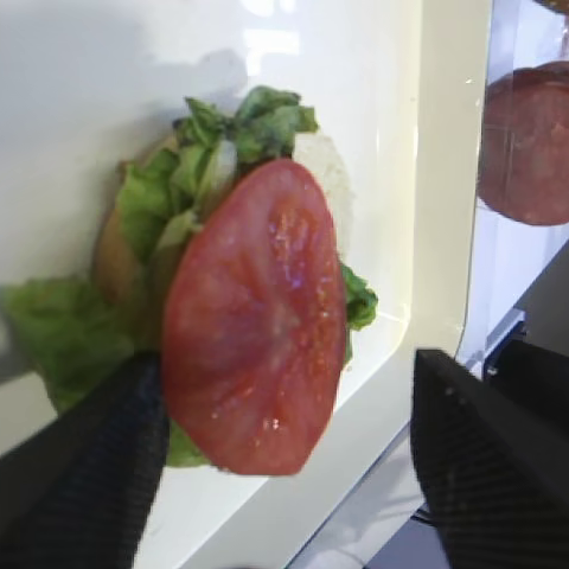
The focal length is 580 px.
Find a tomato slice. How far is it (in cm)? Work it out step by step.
Position in the image: (255, 328)
Endpoints: (253, 172), (253, 474)
Apparent span = 474 - 172 = 302 px
Actual span ≈ 6.6 cm
Distance from the camera = focal length · actual span / apparent span = 580 · 6.6 / 302 = 12.7 cm
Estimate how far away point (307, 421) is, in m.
0.140
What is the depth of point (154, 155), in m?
0.132
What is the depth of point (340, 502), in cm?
22.1
